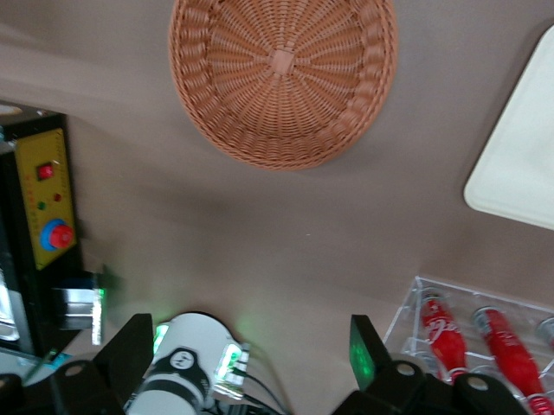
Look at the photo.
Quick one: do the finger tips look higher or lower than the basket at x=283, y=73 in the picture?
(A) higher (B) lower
B
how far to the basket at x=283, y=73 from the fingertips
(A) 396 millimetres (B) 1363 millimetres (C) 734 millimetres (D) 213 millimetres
A
